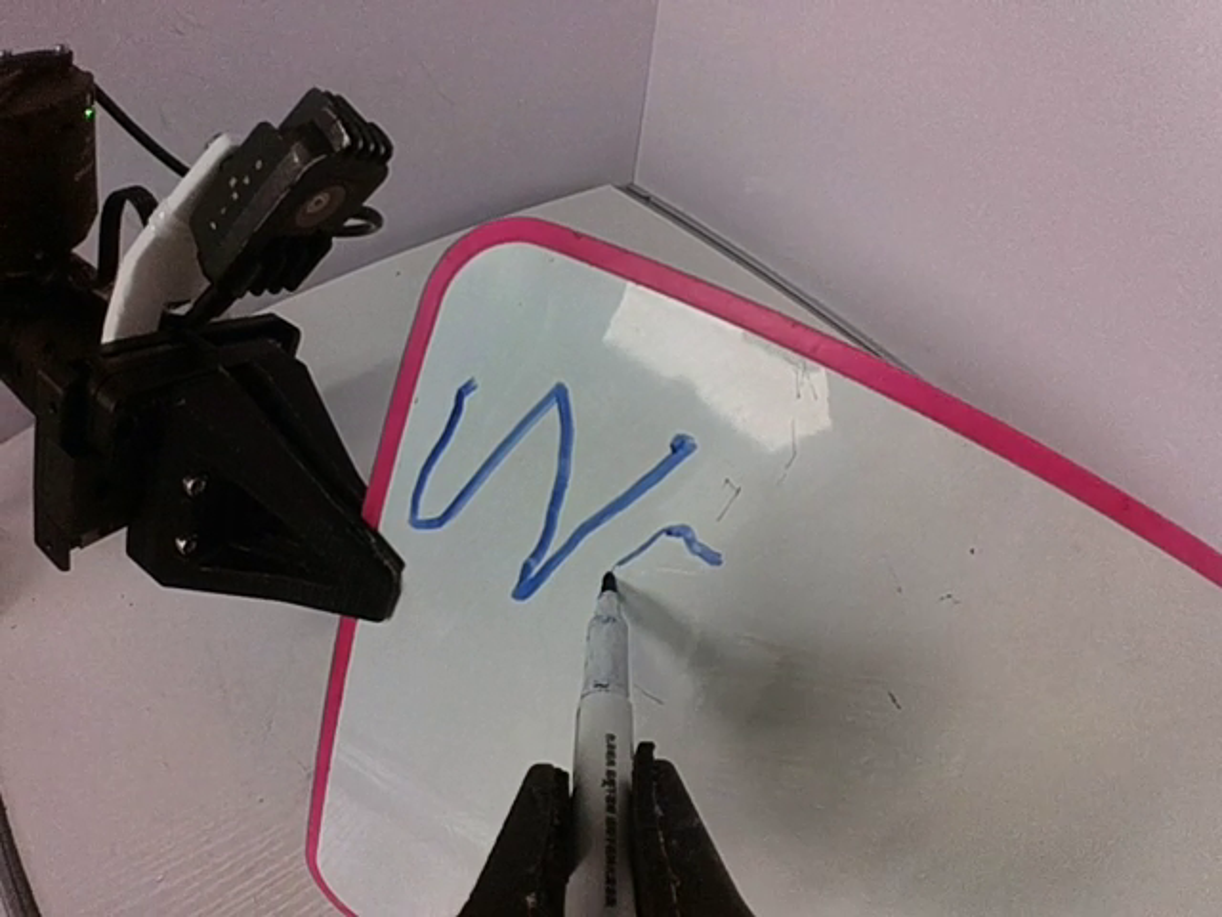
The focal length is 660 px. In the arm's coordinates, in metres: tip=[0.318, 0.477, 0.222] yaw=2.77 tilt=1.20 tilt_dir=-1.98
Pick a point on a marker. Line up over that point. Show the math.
Marker: pixel (608, 669)
Going straight down, the gripper lands at: (611, 787)
Gap right in the image ≈ 0.000 m
Gap up in the image ≈ 0.025 m
Image right, in the arm's axes = (cos(yaw), sin(yaw)) = (cos(2.77), sin(2.77)) = (-0.932, 0.363)
Image up, in the arm's axes = (-sin(yaw), cos(yaw)) = (-0.363, -0.932)
Move = gap right × image right + gap up × image up = 0.000 × (-0.932, 0.363) + 0.025 × (-0.363, -0.932) = (-0.009, -0.023) m
Target = tip + move = (0.318, 0.477) + (-0.009, -0.023) = (0.309, 0.454) m
Length of the move = √((-0.009)² + (-0.023)²) = 0.025 m
Lined up before the move (within 0.02 m)? 0.025 ≥ 0.02, so no
